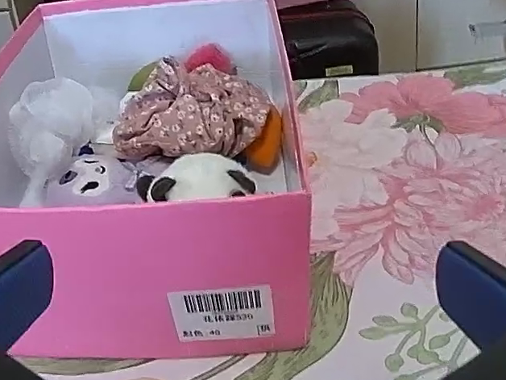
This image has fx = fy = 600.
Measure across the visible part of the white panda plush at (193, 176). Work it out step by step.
Physical span: about 6.8 cm
Endpoints: (137, 180), (247, 173)
Span in pixels = sqrt((247 - 137)^2 + (180 - 173)^2) = 110 px
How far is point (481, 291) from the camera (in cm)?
11.0
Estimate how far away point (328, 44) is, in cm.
101.1
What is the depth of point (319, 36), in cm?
101.9
